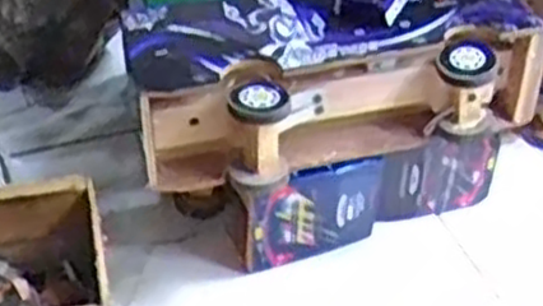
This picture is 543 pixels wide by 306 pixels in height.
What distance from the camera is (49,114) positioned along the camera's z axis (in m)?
1.024

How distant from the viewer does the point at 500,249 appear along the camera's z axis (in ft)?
3.188

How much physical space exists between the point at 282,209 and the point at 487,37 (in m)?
0.234

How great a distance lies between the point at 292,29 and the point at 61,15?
295 mm

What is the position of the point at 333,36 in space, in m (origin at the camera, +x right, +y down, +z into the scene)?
(0.052, -0.099, 0.786)

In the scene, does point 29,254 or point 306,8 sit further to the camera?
point 306,8

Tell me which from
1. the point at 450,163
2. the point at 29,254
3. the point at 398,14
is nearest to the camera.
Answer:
the point at 29,254

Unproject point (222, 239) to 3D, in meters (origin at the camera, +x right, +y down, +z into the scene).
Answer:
(-0.049, 0.086, 0.924)

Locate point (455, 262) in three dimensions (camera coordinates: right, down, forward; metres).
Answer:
(0.182, 0.108, 0.918)

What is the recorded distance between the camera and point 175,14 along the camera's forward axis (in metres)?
0.805

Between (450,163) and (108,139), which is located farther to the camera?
(108,139)

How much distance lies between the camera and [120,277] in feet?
2.809

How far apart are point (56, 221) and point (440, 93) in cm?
34.7

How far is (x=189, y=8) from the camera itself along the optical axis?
0.814 metres

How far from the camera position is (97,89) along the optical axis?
1033 millimetres

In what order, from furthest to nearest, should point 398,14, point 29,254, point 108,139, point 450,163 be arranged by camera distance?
1. point 108,139
2. point 450,163
3. point 398,14
4. point 29,254

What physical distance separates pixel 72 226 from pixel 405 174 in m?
0.328

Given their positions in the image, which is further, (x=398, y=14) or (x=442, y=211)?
(x=442, y=211)

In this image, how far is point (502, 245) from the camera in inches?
38.61

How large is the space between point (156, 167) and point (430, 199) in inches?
11.54

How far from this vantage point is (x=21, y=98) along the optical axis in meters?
1.037

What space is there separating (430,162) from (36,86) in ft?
1.465

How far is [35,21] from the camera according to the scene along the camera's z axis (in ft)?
3.156
